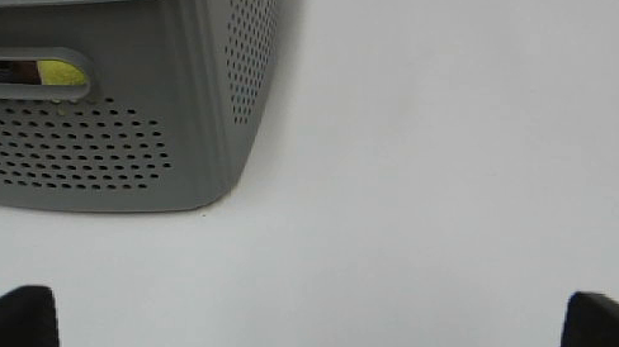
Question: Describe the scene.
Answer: A grey plastic basket with rows of small holes stands on a plain white surface at the upper left. Something yellow shows through its handle opening. Black gripper tips are visible at the lower left and lower right corners, and the rest of the surface is empty.

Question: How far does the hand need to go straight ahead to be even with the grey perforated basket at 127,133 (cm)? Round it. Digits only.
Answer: 26

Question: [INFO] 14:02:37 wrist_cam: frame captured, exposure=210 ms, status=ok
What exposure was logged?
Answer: 210 ms

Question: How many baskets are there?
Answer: There is one basket.

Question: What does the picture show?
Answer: It shows part of a grey perforated basket on a white surface, with two black gripper tips at the bottom corners.

